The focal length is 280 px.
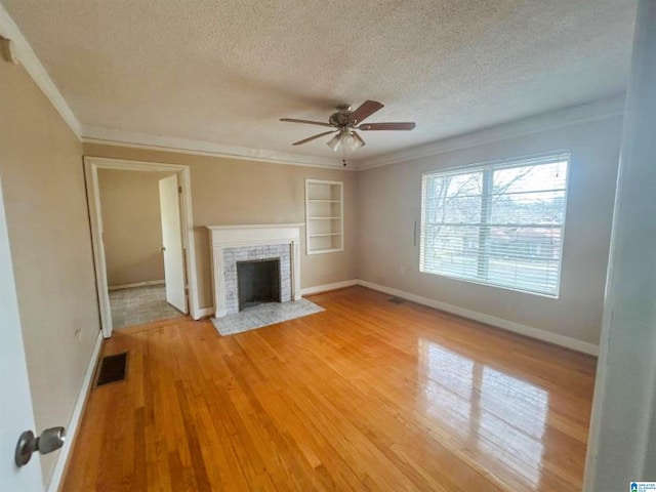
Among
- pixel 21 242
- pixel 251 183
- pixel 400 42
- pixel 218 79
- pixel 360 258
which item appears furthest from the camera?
pixel 360 258

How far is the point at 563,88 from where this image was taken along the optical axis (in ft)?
7.61

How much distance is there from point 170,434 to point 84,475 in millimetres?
436

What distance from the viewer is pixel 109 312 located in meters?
3.39

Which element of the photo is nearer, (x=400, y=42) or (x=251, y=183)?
(x=400, y=42)

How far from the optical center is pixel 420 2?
1.37 m

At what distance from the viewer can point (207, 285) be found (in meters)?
3.96

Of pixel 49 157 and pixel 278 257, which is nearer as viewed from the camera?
pixel 49 157

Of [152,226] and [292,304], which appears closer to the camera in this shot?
[292,304]

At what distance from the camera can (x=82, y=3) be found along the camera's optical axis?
4.42 feet

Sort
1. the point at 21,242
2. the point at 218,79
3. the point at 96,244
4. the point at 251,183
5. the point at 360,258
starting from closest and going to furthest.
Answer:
the point at 21,242
the point at 218,79
the point at 96,244
the point at 251,183
the point at 360,258

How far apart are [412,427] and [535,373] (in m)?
1.42

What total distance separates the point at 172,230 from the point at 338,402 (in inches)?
130

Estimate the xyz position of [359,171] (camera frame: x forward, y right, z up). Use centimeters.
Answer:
(537, 60, 142)

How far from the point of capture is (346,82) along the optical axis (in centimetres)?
212

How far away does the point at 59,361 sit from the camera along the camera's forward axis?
1.76m

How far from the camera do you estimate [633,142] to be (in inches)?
15.2

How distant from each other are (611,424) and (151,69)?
2663 millimetres

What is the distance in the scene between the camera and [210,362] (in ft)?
9.07

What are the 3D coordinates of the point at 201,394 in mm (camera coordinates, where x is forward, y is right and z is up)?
(2287, -1028, -1202)

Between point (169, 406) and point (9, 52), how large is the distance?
2.34 meters

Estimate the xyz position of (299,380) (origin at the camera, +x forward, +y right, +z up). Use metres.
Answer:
(2.46, -0.25, -1.18)

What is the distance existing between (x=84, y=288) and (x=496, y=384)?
3.84 m
